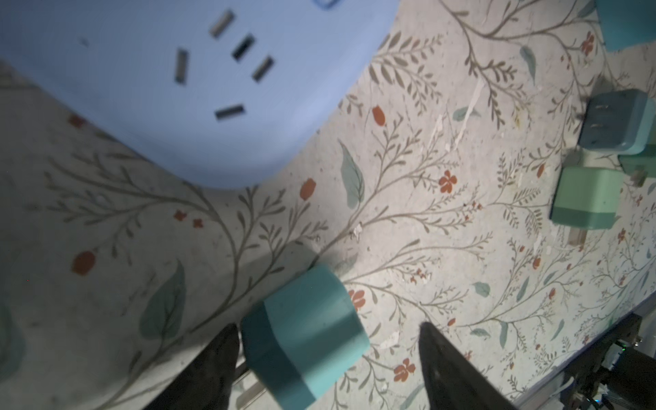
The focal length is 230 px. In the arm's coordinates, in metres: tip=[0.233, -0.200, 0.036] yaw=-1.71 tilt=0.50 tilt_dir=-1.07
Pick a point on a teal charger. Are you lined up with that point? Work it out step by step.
Teal charger: at (304, 335)
Going straight down, the gripper lands at: (326, 338)
Gap right in the image: about -0.010 m
Gap up in the image: about 0.004 m
Image right, in the arm's axes = (cos(yaw), sin(yaw)) = (cos(-1.71), sin(-1.71)) = (-0.139, -0.990)
Image up, in the arm's axes = (-sin(yaw), cos(yaw)) = (0.990, -0.139)
Move = gap right * image right + gap up * image up = -0.010 * (-0.139, -0.990) + 0.004 * (0.990, -0.139) = (0.005, 0.009) m
Target = tip + move = (0.233, -0.200) + (0.005, 0.009) = (0.238, -0.191) m
Length of the move = sqrt(0.005^2 + 0.009^2) = 0.010 m
Lined up (within 0.02 m)? 0.010 < 0.02, so yes
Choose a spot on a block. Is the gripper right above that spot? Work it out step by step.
Block: at (586, 201)
Going straight down, the gripper lands at: (326, 338)
Gap right in the image: about 0.220 m
Gap up in the image: about 0.037 m
Image right, in the arm's axes = (cos(yaw), sin(yaw)) = (cos(-1.71), sin(-1.71)) = (-0.139, -0.990)
Image up, in the arm's axes = (-sin(yaw), cos(yaw)) = (0.990, -0.139)
Move = gap right * image right + gap up * image up = 0.220 * (-0.139, -0.990) + 0.037 * (0.990, -0.139) = (0.006, -0.223) m
Target = tip + move = (0.233, -0.200) + (0.006, -0.223) = (0.239, -0.423) m
Length of the move = sqrt(0.006^2 + (-0.223)^2) = 0.223 m
Lined up (within 0.02 m)? 0.223 >= 0.02, so no
